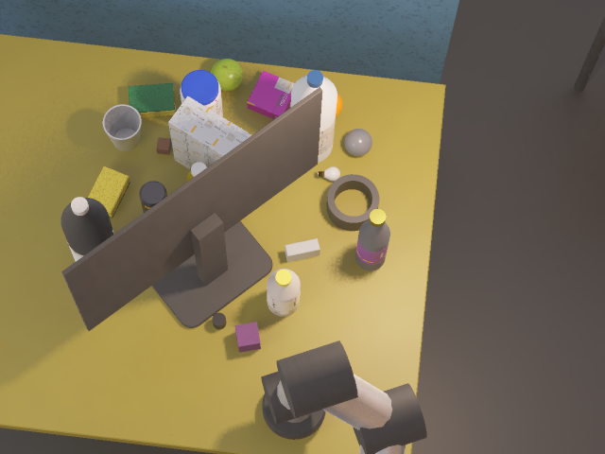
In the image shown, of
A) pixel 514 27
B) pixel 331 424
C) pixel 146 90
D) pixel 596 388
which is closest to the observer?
pixel 331 424

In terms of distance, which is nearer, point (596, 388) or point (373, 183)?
point (373, 183)

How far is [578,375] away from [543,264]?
292mm

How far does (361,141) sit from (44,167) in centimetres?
64.4

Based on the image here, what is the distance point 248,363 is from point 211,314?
121 millimetres

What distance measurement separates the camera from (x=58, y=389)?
2815 mm

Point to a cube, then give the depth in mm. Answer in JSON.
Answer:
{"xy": [164, 146], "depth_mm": 2963}

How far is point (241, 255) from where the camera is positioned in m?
2.902

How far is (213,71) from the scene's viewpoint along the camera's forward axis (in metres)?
2.996

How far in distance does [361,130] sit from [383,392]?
0.791 metres

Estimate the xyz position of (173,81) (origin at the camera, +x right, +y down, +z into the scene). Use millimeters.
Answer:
(-268, -301, 3041)

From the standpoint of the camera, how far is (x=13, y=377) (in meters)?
2.821

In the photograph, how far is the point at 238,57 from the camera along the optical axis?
3453 mm

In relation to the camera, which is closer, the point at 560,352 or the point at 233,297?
the point at 233,297

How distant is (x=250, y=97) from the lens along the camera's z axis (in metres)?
3.000

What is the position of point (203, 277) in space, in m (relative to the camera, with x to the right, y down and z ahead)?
(-0.191, 0.098, 2.836)

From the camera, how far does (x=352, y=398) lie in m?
2.229

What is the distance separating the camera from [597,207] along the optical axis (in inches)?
146.27

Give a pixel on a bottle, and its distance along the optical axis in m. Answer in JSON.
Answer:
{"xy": [283, 292], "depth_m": 2.760}
